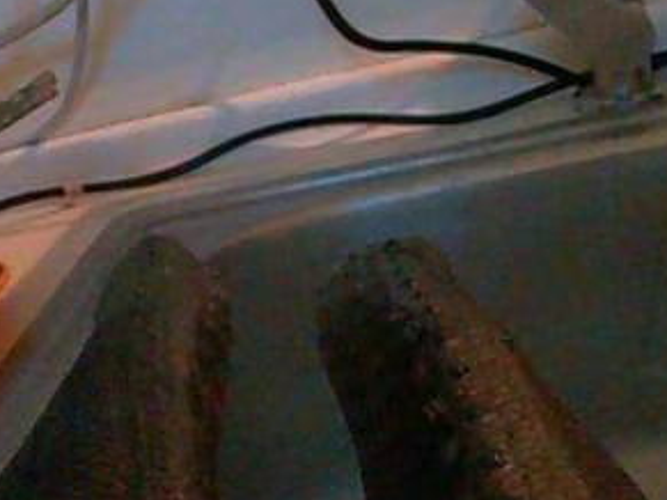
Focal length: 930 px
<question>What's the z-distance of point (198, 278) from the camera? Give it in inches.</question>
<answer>3.8</answer>
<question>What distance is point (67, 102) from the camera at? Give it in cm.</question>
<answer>49.6</answer>
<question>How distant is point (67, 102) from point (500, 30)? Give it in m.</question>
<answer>0.236</answer>
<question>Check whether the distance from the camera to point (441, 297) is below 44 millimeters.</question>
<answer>No</answer>
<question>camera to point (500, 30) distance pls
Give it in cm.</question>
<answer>47.7</answer>
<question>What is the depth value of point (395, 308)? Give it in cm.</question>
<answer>8.3</answer>
